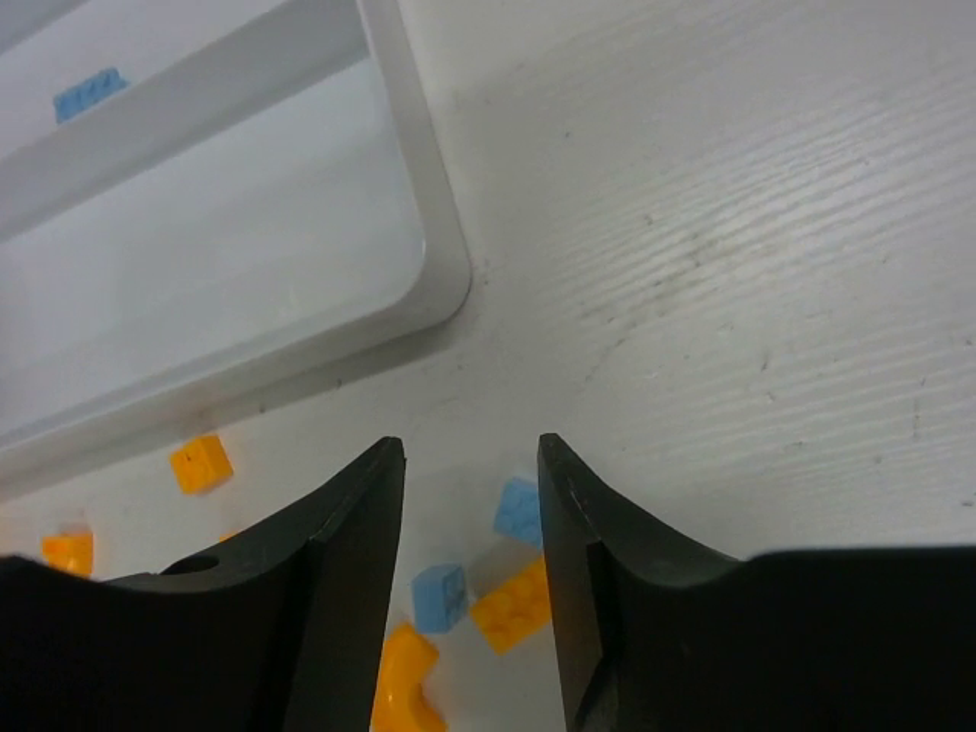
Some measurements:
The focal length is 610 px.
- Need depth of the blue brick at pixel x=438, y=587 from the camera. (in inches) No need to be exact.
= 7
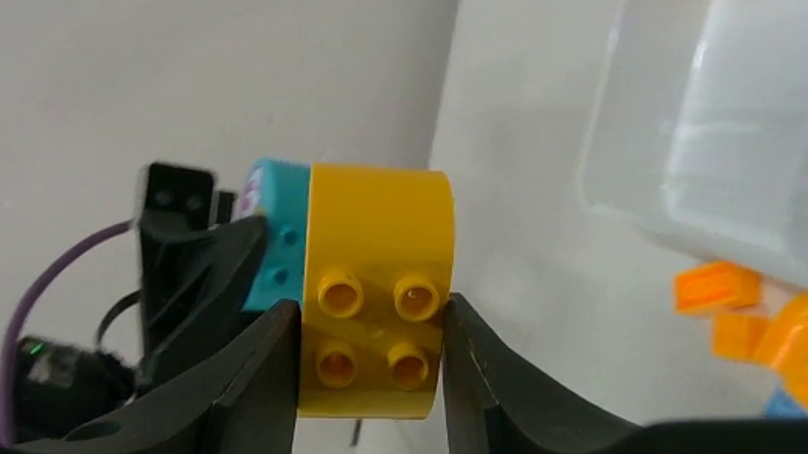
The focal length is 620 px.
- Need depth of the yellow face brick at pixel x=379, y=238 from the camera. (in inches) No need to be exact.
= 5
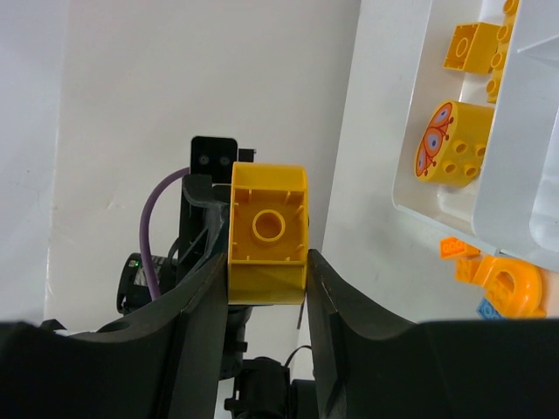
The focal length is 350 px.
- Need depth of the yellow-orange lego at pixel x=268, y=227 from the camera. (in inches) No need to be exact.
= 6
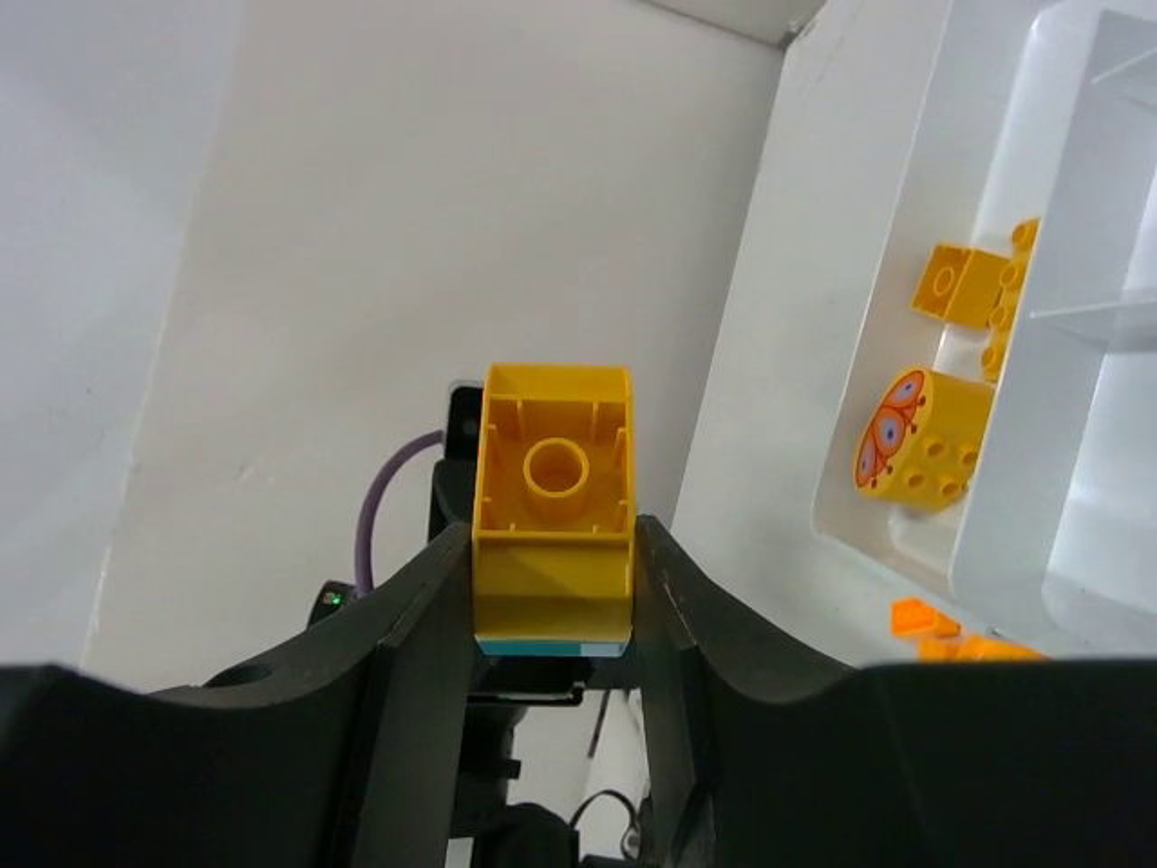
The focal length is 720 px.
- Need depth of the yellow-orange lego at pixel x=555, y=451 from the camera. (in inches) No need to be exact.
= 6
